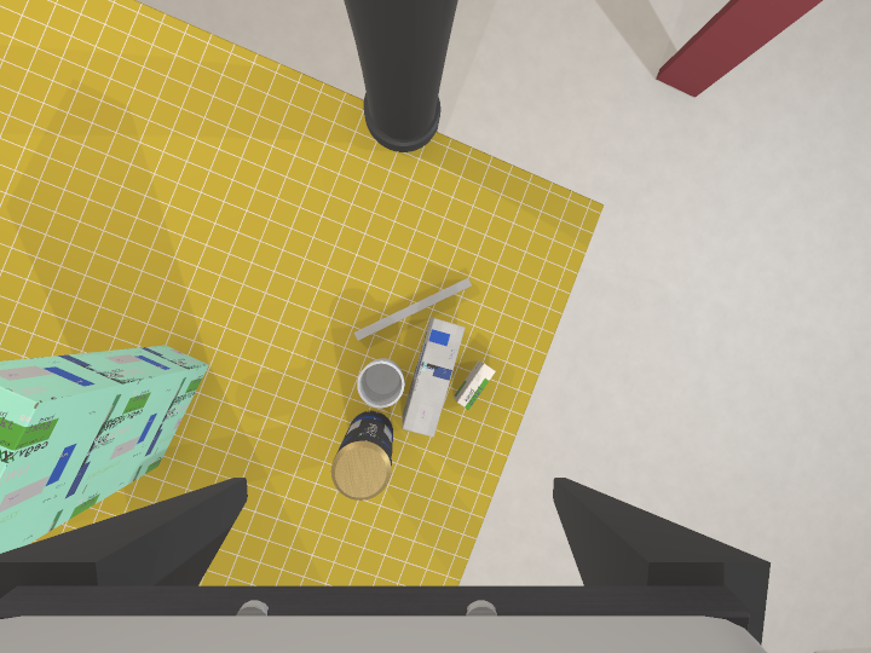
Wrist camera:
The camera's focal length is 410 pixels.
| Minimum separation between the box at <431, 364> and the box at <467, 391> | 0.019 m |
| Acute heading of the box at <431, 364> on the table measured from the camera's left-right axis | 74° |
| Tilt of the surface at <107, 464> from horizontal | 90° |
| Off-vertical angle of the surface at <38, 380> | 0° |
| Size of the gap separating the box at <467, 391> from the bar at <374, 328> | 0.087 m |
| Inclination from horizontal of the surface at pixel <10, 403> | 0° |
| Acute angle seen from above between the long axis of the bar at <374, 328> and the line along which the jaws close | 26° |
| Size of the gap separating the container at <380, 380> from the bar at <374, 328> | 0.029 m |
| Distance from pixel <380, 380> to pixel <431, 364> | 0.084 m |
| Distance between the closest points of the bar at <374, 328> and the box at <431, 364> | 0.014 m |
